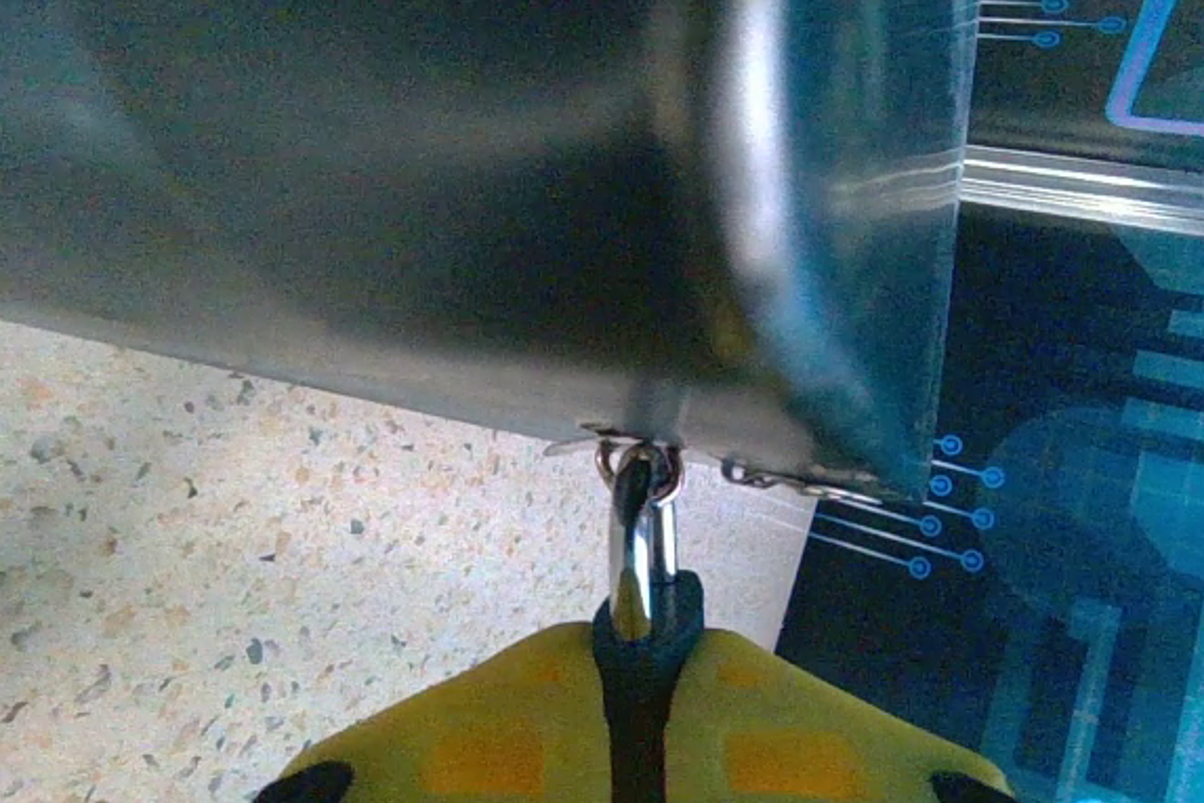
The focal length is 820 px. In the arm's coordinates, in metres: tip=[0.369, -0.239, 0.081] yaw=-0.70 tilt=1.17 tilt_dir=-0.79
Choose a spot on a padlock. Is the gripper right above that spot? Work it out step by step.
Padlock: at (644, 610)
Going straight down, the gripper lands at: (206, 515)
Error right in the picture ~ -0.002 m
Error up in the picture ~ 0.015 m (measured parallel to the ground, though from here the point appears below the landing spot)
Picture right, in the arm's axes = (cos(yaw), sin(yaw)) = (cos(-0.70), sin(-0.70)) = (0.765, -0.644)
Picture up, in the arm's axes = (-sin(yaw), cos(yaw)) = (0.644, 0.765)
Move = error right * picture right + error up * picture up = -0.002 * (0.765, -0.644) + 0.015 * (0.644, 0.765) = (0.008, 0.013) m
New position = tip + move = (0.369, -0.239) + (0.008, 0.013) = (0.377, -0.226) m
Distance to move = sqrt(0.008**2 + 0.013**2) = 0.015 m
Lined up (within 0.02 m)? 0.015 < 0.02, so yes
